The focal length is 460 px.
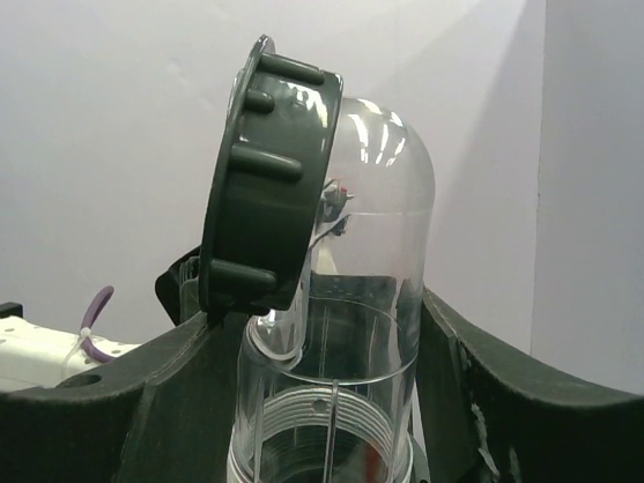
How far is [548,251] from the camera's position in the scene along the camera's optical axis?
2.825 feet

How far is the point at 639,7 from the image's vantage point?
2.175 feet

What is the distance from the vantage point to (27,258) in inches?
26.17

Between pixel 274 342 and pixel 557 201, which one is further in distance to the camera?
pixel 557 201

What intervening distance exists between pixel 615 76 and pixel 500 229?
0.313 meters

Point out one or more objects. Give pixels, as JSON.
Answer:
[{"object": "clear elbow", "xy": [368, 247]}]

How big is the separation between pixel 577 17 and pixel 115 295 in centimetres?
89.8

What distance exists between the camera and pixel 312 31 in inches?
28.69

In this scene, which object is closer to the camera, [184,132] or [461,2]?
[184,132]

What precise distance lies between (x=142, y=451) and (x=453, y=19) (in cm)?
87.1

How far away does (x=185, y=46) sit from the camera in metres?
0.686

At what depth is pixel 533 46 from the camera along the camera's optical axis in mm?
831

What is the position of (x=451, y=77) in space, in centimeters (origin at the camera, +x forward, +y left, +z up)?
(79.7, -23.0, 29.0)

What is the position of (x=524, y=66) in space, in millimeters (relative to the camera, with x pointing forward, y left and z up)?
(830, -377, 327)

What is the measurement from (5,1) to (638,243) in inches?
38.55

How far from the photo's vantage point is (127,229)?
0.696m

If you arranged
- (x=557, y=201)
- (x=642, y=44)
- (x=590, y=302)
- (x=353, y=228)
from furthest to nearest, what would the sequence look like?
1. (x=557, y=201)
2. (x=590, y=302)
3. (x=642, y=44)
4. (x=353, y=228)

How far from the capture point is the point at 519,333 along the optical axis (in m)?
0.905
